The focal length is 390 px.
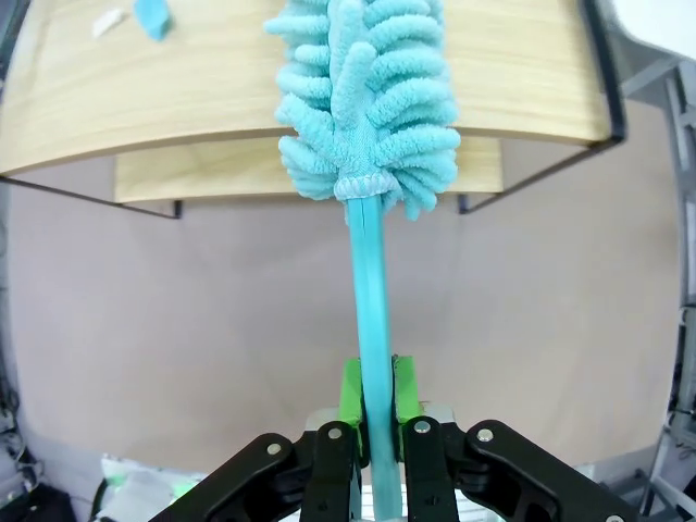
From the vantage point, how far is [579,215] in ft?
1.680

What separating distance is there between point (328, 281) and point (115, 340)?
1.152 ft

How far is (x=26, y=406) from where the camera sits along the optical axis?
21.41 inches

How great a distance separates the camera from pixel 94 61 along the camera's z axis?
0.591ft

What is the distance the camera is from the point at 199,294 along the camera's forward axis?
527mm

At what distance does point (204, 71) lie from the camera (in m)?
0.178

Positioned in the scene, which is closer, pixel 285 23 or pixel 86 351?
pixel 285 23

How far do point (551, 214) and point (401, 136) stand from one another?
1.592 feet

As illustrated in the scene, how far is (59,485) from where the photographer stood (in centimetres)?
143.1

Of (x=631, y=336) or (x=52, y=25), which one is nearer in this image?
(x=52, y=25)

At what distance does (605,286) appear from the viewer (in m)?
0.513

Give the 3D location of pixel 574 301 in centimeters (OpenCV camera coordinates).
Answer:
(32.5, 5.0, 51.4)

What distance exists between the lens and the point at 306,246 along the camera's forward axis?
522mm

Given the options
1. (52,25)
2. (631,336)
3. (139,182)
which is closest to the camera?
(52,25)

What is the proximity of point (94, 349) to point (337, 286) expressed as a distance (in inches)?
16.23

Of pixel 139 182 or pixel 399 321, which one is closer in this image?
pixel 139 182

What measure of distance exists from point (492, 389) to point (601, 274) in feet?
0.789

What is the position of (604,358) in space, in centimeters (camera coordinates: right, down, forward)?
(39.0, 14.0, 51.5)

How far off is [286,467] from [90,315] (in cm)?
59.3

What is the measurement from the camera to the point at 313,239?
20.55 inches

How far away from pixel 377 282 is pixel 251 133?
0.111m

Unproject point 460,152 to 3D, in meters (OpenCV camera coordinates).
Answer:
(0.102, -0.109, 0.354)

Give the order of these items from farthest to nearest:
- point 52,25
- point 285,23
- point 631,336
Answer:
point 631,336 → point 52,25 → point 285,23
